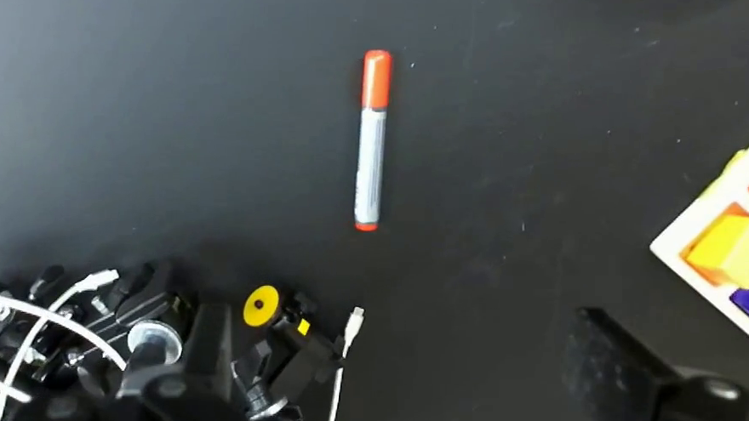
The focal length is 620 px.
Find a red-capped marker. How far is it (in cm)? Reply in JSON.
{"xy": [372, 140], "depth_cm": 44.6}
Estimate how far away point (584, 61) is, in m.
0.446
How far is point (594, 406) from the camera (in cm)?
14.5
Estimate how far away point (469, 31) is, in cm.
43.3
